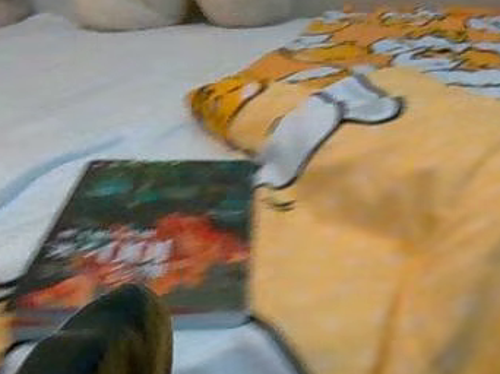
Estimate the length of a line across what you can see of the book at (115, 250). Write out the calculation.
Actual span ≈ 13.8 cm
Opposite edges: (37, 250), (249, 250)
Span in the image = 249 − 37 = 212 px
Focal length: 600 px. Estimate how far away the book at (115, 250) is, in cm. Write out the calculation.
Distance from the camera = focal length × actual span / span in the image = 600 × 13.8 / 212 = 39.1 cm
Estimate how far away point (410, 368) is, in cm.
29.6
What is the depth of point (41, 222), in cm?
46.5
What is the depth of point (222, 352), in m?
0.321
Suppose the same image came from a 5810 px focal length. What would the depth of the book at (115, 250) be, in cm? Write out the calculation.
Distance from the camera = focal length × actual span / span in the image = 5810 × 13.8 / 212 = 378.2 cm
